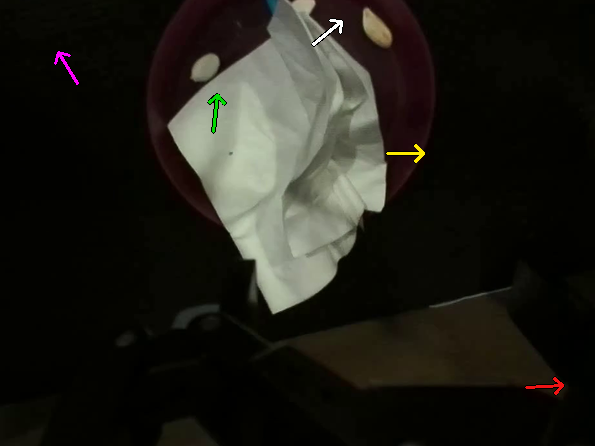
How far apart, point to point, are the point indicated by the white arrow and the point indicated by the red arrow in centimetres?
Approx. 31.3 centimeters

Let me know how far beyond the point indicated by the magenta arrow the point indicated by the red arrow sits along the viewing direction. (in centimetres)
Approx. 7.6 centimeters

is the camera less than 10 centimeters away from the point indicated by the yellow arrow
No

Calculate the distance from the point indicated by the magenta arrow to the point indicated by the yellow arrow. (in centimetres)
Approx. 24.6 centimeters

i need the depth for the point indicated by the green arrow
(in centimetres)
Approx. 30.1 centimeters

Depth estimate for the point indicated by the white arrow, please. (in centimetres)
Approx. 30.0 centimeters

